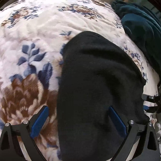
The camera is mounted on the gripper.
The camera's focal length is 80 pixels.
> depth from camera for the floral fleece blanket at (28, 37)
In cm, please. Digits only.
12.7
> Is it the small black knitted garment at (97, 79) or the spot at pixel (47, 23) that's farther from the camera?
spot at pixel (47, 23)
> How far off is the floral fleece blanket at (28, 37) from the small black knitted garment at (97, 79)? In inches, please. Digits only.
7.2
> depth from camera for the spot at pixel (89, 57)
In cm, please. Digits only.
12.4
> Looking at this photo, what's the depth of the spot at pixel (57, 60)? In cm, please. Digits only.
13.7
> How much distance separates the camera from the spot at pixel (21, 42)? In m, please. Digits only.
0.118
